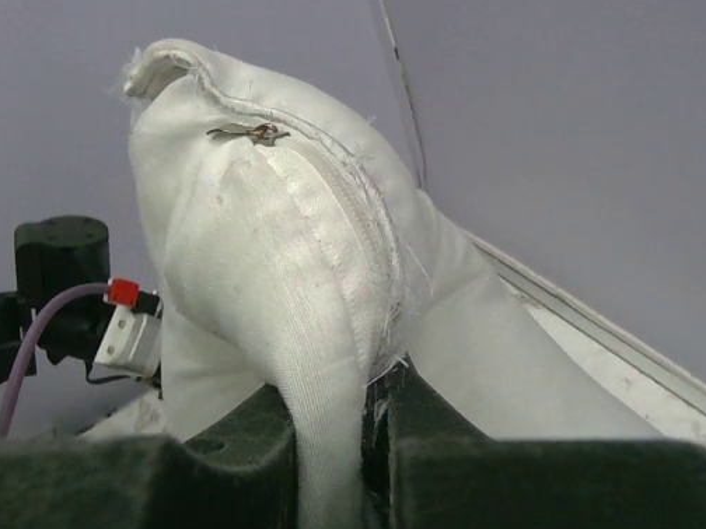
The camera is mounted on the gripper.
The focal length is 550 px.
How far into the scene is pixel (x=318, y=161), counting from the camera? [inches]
Looks like 4.1 inches.
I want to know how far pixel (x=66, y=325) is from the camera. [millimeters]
474 millimeters, roughly.
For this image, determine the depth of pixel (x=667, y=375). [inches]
It's 26.4 inches away.
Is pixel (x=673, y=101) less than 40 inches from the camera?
yes
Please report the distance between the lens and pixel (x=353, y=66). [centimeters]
86.6 centimeters or so.
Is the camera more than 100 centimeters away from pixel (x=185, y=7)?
no
